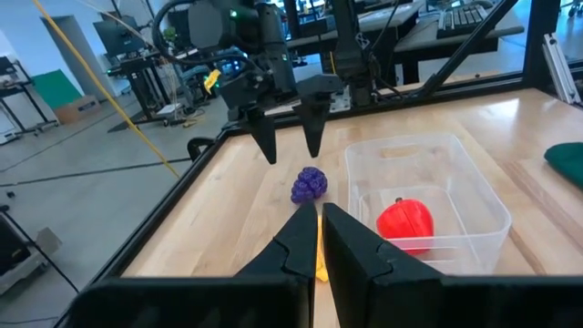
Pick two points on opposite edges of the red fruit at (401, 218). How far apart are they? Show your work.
True span ≈ 5.4 cm
Opposite edges: (378, 218), (432, 218)
Span in pixels = 432 - 378 = 54 px
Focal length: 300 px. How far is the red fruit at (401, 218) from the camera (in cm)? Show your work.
Distance from the camera = focal length × true span / span in pixels = 300 × 5.4 / 54 = 30.0 cm
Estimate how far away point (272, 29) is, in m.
0.372
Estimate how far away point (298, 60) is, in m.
1.205
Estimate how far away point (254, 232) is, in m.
0.422
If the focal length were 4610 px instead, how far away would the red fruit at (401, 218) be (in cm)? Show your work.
Distance from the camera = focal length × true span / span in pixels = 4610 × 5.4 / 54 = 461.0 cm
